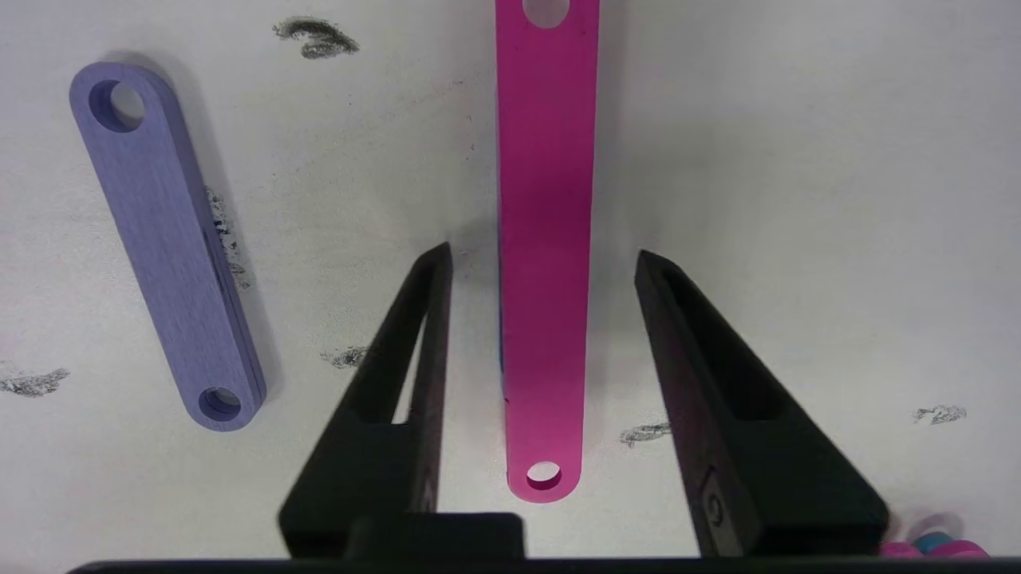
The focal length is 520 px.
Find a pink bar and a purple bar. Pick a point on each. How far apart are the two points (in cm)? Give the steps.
Pink bar: at (546, 238), depth ≈ 11.2 cm
Purple bar: at (163, 238), depth ≈ 11.4 cm
Offset across the image ≈ 8.5 cm
Depth offset = 11.4 - 11.2 = 0.2 cm
Total distance = √(offset across the image² + depth offset²) = √(8.5² + 0.2²) = 8.5 cm
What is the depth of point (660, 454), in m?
0.153
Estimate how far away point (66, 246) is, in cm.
12.2
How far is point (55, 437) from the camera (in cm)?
13.8
